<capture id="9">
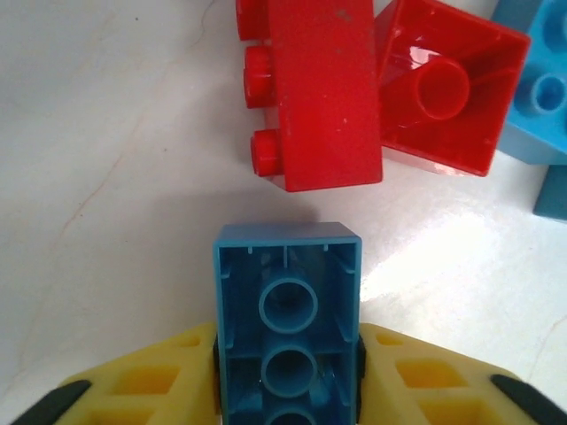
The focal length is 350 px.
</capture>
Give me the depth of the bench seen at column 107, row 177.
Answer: 0.09 meters.
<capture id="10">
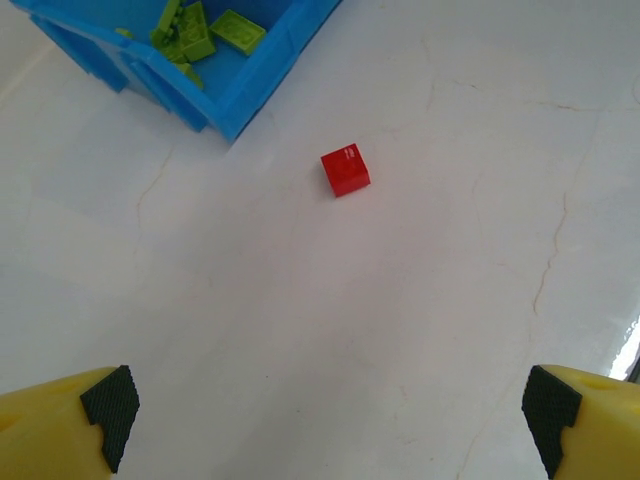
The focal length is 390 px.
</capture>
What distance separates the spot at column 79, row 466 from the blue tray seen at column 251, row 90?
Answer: 0.32 meters.
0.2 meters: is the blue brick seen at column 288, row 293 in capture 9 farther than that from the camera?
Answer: No.
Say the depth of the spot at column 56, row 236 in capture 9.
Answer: 0.09 meters.
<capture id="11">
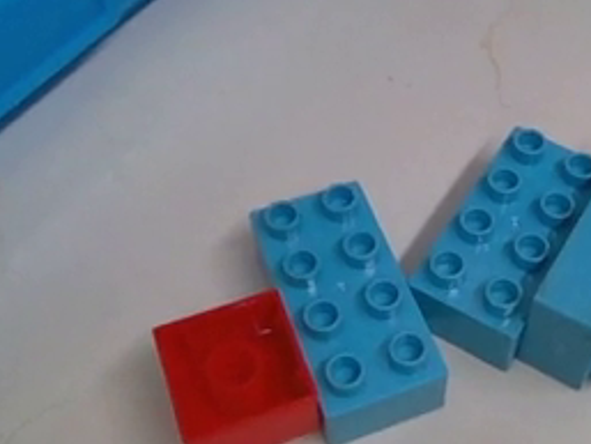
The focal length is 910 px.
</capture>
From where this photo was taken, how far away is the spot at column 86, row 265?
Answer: 0.26 meters.
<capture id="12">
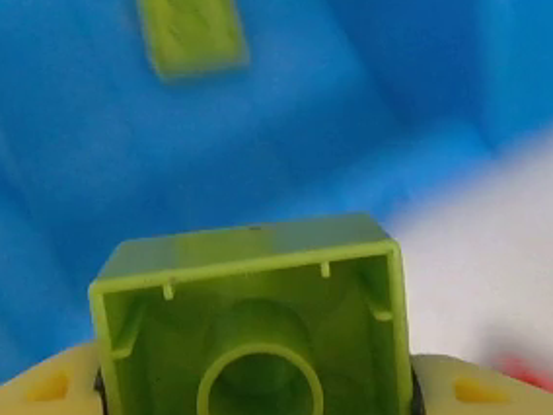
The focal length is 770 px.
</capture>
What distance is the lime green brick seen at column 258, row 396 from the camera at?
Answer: 0.09 meters.
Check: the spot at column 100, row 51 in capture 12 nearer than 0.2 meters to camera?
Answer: No.
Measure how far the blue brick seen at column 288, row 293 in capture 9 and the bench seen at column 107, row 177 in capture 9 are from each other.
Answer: 0.05 meters.
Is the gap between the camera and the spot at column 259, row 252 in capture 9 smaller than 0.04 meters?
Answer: No.
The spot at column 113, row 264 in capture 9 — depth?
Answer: 0.09 meters.
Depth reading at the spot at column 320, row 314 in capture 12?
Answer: 0.09 meters.
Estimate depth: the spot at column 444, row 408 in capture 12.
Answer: 0.08 meters.
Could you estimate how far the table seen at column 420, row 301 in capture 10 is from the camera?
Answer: 0.29 meters.
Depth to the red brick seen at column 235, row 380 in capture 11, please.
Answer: 0.21 meters.
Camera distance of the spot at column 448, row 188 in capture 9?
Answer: 0.10 meters.
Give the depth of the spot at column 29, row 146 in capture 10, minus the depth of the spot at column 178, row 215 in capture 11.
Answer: 0.19 meters.
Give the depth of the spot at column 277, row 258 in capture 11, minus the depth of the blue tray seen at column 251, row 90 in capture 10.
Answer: -0.11 meters.
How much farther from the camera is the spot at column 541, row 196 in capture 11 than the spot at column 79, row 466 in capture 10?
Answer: 0.16 meters.
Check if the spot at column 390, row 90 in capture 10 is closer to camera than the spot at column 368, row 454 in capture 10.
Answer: No.
